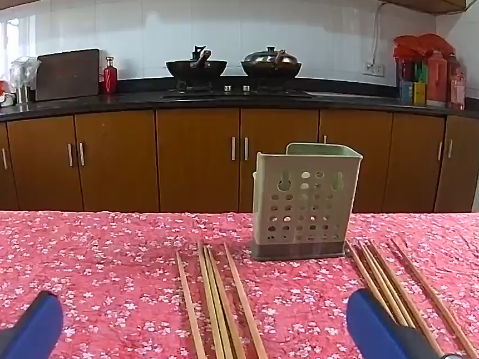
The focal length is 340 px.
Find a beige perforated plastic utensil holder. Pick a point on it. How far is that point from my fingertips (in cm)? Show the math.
Where the fingertips would meet: pixel (206, 288), depth ≈ 13.1 cm
Beige perforated plastic utensil holder: pixel (301, 204), depth ≈ 39.4 cm
Forward = object depth - fingertip depth = 39.4 - 13.1 = 26.3 cm
Right of the fingertips ≈ 11.2 cm
Down from the fingertips ≈ -2.9 cm
Straight-line distance = √(forward² + right² + down²) = √(26.3² + 11.2² + (-2.9)²) = 28.7 cm
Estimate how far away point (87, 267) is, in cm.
39.9
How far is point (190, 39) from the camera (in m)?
1.798
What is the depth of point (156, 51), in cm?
181.4
